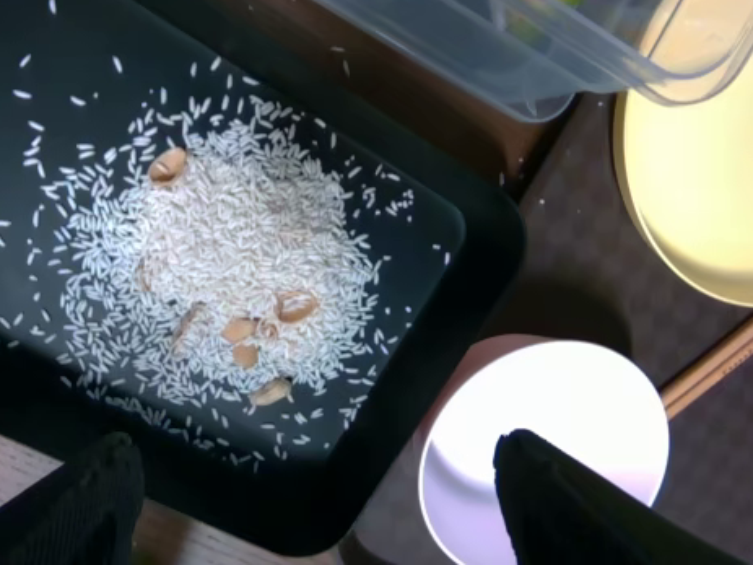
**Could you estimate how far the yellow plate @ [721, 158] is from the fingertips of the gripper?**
11.2 inches.

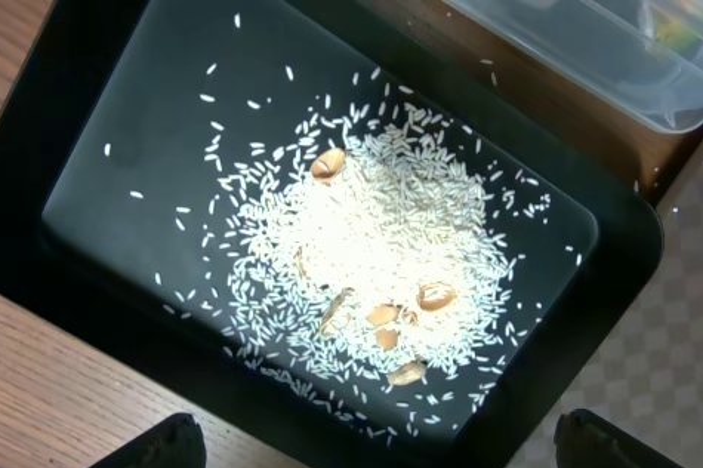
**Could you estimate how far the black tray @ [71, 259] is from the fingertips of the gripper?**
8.6 inches.

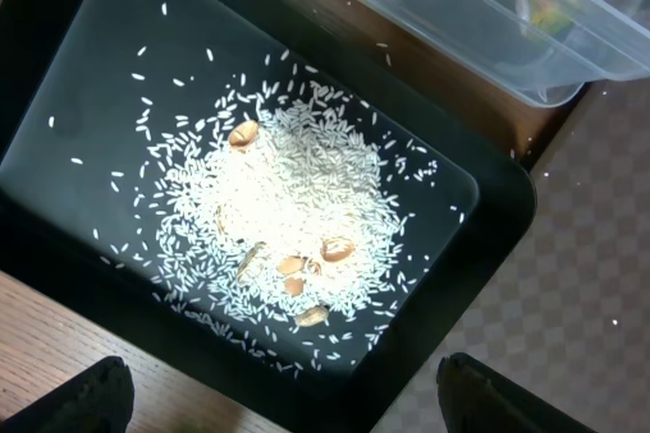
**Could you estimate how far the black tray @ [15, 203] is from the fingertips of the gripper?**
8.6 inches.

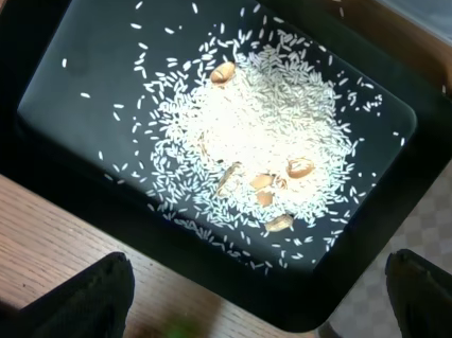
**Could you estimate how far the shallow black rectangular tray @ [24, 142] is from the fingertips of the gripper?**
8.8 inches.

